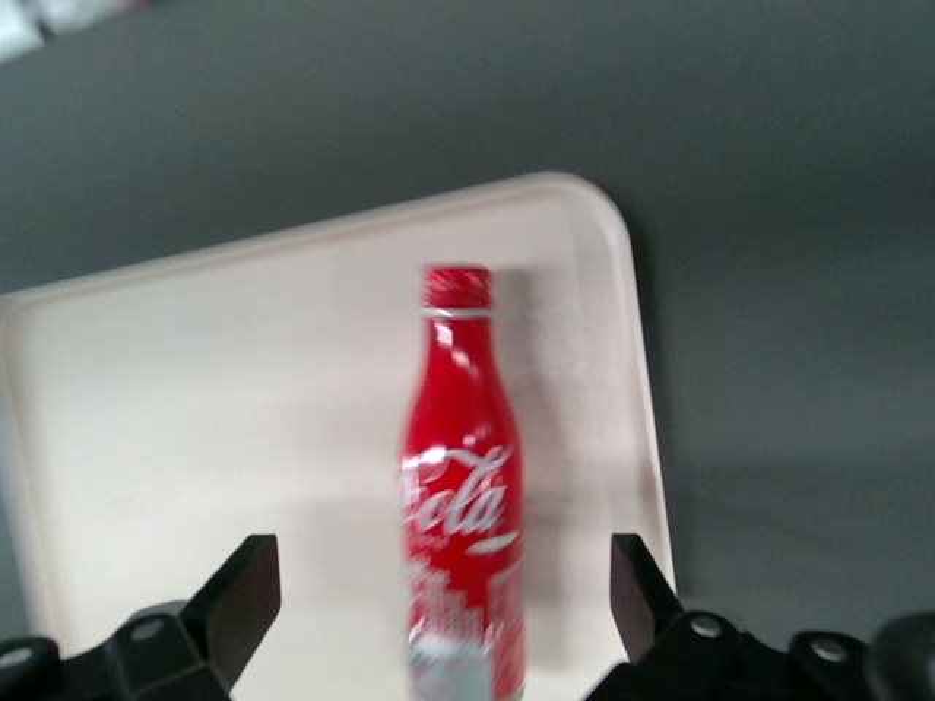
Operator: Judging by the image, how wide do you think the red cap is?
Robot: 18 millimeters
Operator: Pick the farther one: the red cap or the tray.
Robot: The tray
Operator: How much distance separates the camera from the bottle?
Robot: 231 millimeters
